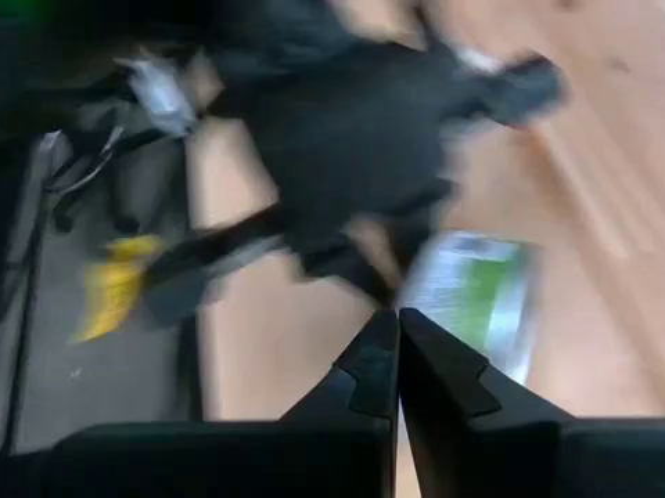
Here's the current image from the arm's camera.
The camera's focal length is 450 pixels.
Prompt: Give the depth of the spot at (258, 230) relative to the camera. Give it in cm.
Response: The estimated depth of the spot at (258, 230) from the camera is 17.1 centimetres.

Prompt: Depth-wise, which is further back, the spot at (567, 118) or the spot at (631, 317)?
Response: In this photo, of the spot at (567, 118) and the spot at (631, 317), the more distant one is the spot at (567, 118).

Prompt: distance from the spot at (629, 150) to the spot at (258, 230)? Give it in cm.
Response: Going straight from the spot at (629, 150) to the spot at (258, 230) covers 18.1 centimetres.

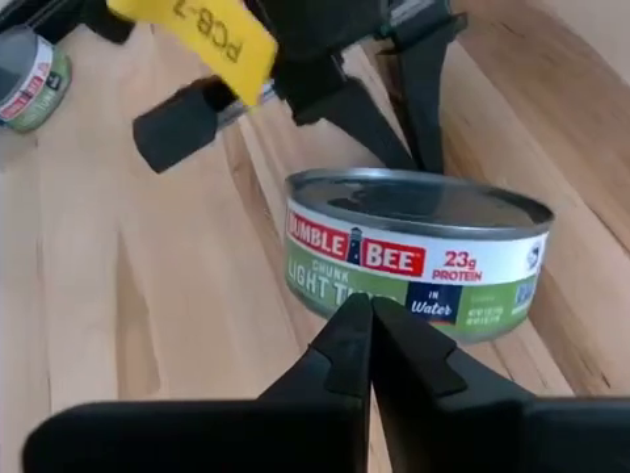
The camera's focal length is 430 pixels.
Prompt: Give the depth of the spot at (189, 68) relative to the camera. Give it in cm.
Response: The estimated depth of the spot at (189, 68) from the camera is 30.9 centimetres.

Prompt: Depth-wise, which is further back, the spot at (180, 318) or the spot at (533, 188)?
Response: In this photo, of the spot at (180, 318) and the spot at (533, 188), the more distant one is the spot at (180, 318).

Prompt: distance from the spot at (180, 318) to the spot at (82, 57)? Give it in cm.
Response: Going straight from the spot at (180, 318) to the spot at (82, 57) covers 27.8 centimetres.

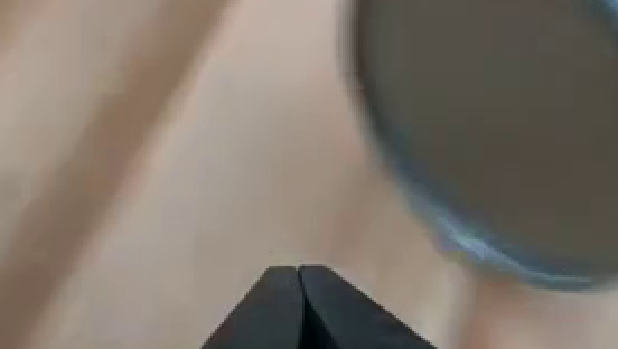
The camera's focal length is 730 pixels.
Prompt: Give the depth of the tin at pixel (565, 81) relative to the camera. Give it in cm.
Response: The estimated depth of the tin at pixel (565, 81) from the camera is 13.6 centimetres.

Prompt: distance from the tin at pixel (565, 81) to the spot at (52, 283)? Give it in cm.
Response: Going straight from the tin at pixel (565, 81) to the spot at (52, 283) covers 11.7 centimetres.

